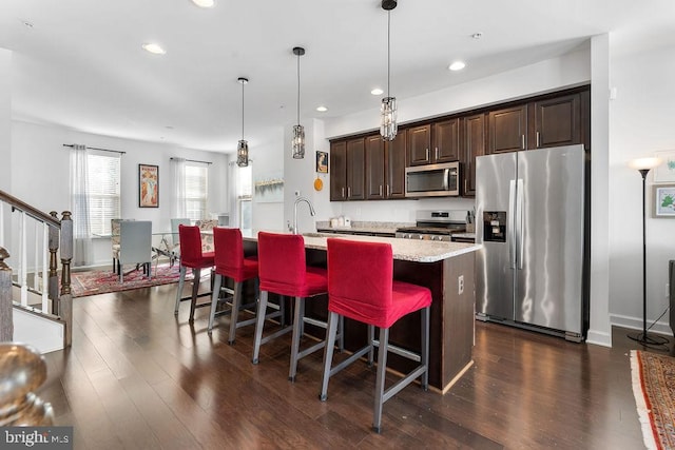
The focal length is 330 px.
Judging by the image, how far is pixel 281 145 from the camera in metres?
7.31

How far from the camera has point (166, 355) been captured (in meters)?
2.56

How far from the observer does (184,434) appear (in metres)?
1.66

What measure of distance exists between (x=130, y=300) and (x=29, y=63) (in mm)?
2824

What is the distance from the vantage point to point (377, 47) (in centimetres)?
304

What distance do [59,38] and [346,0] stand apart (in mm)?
2614

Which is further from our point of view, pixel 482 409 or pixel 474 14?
pixel 474 14

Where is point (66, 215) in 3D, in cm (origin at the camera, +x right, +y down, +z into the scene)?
(-228, -8, 275)

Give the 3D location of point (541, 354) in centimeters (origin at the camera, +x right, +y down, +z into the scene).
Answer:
(165, 105, 264)

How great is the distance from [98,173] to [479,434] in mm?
7784

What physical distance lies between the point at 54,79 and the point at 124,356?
138 inches

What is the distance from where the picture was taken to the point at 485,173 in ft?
11.3

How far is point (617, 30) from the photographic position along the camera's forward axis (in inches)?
108

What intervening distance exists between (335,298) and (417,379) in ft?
2.85

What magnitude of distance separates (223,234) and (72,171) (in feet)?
17.7

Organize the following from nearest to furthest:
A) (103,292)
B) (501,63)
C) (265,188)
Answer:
1. (501,63)
2. (103,292)
3. (265,188)

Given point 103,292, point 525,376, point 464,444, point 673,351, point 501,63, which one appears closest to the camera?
point 464,444

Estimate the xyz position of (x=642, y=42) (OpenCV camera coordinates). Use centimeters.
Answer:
(282, -168, 301)

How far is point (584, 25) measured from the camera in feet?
8.79

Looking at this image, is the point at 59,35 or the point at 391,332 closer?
the point at 391,332

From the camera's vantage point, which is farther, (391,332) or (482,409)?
(391,332)

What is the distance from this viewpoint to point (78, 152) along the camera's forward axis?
6.28 metres

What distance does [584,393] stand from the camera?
205 cm
